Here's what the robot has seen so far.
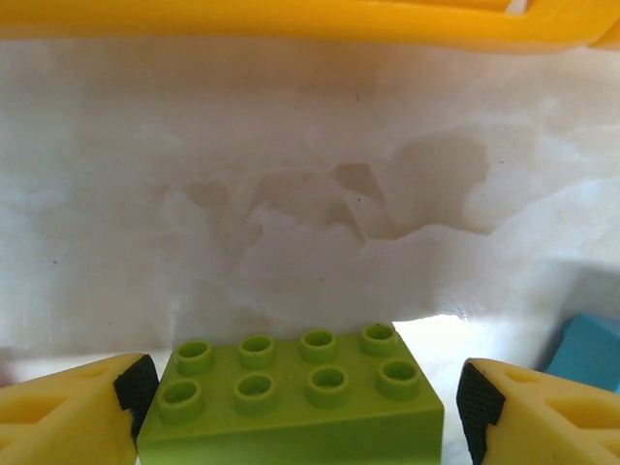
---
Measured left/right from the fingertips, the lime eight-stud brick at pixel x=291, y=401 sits 0.3cm to the left.
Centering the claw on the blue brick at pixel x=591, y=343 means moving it 7.7cm to the right and 0.1cm up.
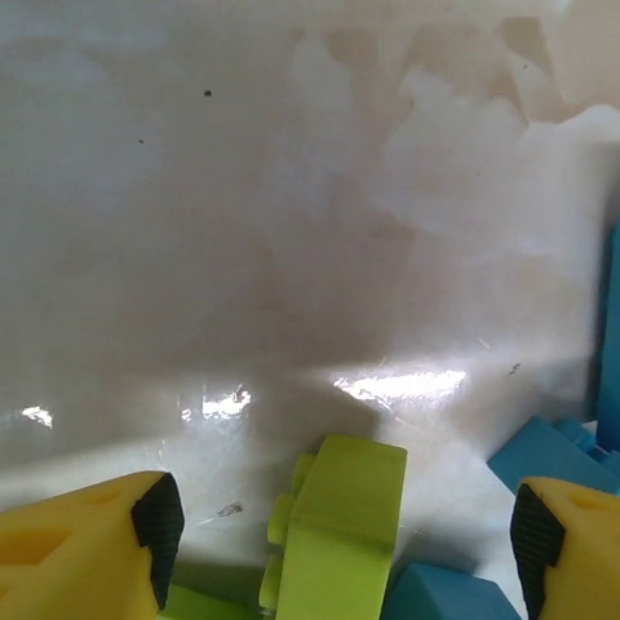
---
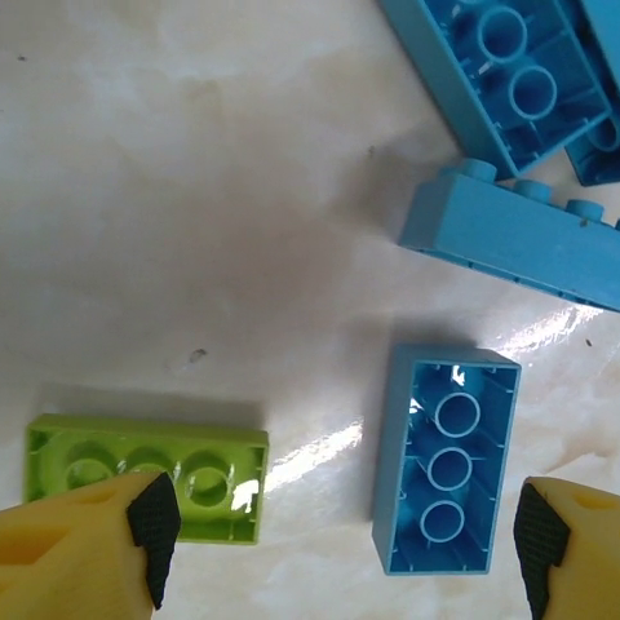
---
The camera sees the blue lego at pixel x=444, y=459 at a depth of 15.0cm.
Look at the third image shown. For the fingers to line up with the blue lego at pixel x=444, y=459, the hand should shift 2.9cm to the right.
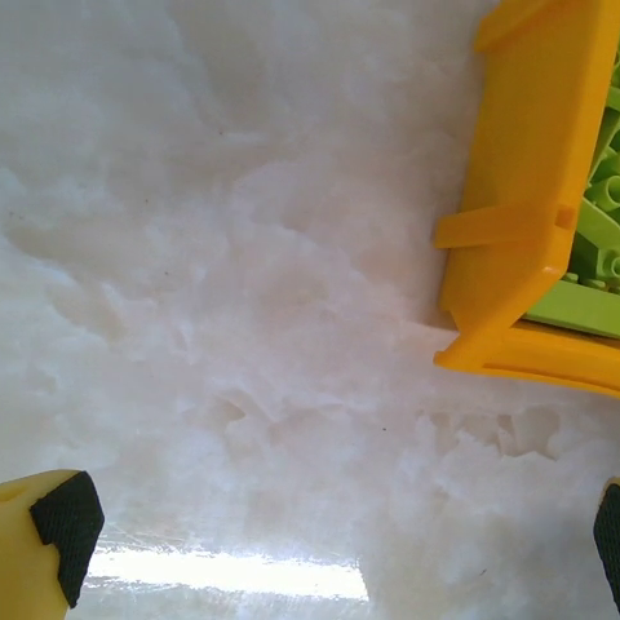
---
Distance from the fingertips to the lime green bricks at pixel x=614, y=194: 19.0cm.
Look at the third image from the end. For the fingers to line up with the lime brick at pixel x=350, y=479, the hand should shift 0.1cm to the right.
